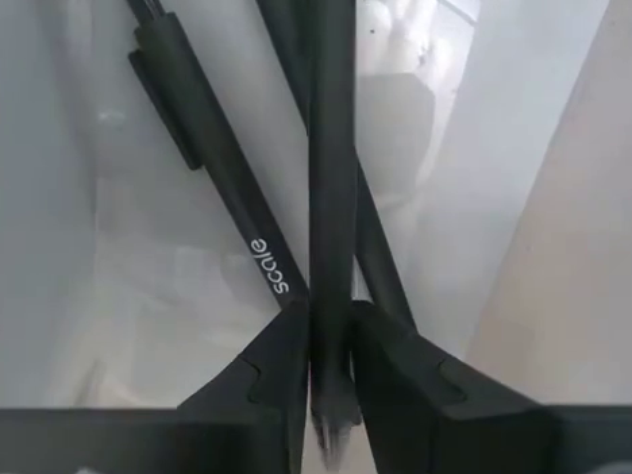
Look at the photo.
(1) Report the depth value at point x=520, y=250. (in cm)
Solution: 13.4
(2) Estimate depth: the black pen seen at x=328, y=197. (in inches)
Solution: 3.5
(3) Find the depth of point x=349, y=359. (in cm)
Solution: 9.8
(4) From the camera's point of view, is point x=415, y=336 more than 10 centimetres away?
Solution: no
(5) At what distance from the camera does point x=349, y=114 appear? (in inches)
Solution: 3.4
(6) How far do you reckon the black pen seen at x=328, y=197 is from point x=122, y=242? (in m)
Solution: 0.062
